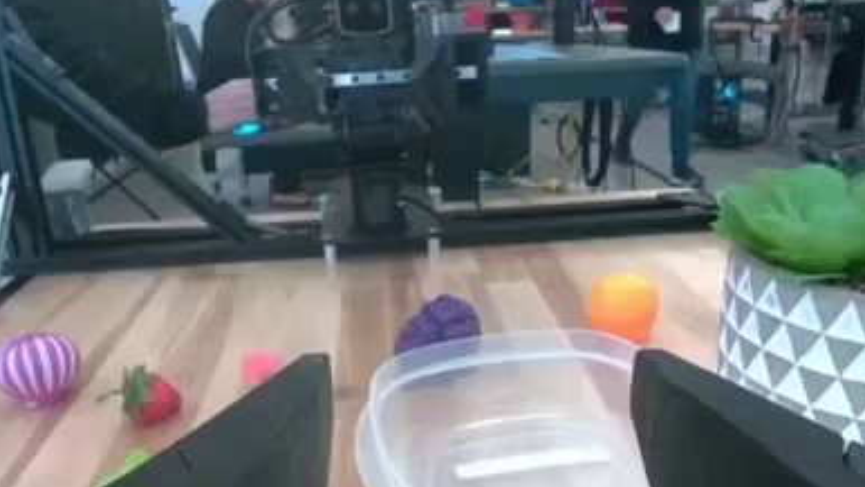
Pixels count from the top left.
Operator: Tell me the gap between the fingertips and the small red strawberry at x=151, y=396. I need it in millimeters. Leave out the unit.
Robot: 398
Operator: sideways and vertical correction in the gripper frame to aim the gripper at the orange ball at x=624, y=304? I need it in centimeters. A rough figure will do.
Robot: right 14, then down 17
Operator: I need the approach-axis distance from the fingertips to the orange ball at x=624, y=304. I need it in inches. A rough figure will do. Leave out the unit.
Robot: 15
